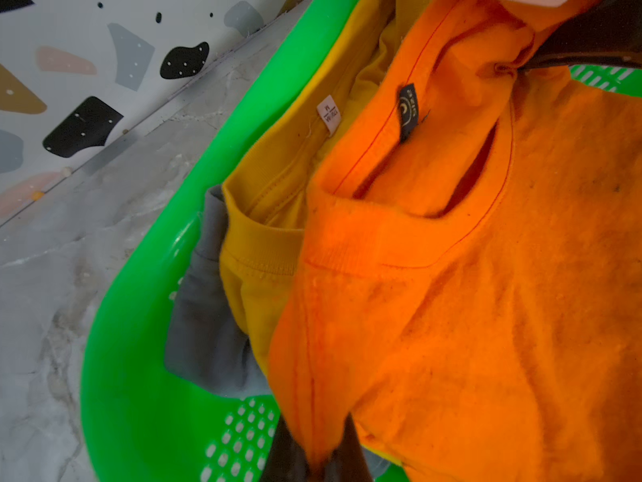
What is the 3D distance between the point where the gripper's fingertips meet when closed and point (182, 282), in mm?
76

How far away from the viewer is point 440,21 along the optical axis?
136 millimetres

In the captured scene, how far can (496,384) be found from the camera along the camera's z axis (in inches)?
4.62

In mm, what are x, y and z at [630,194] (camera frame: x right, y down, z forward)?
(164, -23, 144)

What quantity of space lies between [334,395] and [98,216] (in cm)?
22.8

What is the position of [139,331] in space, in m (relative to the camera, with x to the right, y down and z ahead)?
(-0.079, 0.037, 0.116)

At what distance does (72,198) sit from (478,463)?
0.985ft

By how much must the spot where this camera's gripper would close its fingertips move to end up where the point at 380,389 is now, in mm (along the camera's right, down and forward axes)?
(24, 2, 11)

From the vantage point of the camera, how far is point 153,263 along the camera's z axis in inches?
4.52

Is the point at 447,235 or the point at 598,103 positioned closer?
the point at 447,235

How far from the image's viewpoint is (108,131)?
23.0 centimetres

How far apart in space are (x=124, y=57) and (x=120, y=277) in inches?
7.23

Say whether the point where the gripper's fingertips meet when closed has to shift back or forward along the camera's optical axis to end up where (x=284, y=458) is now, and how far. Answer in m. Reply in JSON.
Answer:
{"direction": "back", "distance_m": 0.034}

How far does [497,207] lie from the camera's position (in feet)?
0.47

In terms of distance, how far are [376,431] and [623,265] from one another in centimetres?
14.2

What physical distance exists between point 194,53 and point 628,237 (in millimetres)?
327

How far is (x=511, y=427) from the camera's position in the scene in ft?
0.37

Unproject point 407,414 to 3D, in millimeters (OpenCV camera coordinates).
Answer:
(34, 64, 105)

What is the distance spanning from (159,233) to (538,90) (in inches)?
8.82

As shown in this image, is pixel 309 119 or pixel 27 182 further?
pixel 27 182

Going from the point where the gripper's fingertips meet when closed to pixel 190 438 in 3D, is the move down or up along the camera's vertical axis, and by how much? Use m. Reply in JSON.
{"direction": "down", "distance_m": 0.035}

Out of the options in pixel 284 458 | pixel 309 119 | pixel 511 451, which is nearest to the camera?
pixel 284 458

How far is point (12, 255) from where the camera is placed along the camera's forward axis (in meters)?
0.20

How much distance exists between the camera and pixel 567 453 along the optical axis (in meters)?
0.11

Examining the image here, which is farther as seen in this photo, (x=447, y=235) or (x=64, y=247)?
(x=64, y=247)

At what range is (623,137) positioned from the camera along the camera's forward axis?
0.16 m

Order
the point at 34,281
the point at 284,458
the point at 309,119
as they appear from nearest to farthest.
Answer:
the point at 284,458, the point at 309,119, the point at 34,281
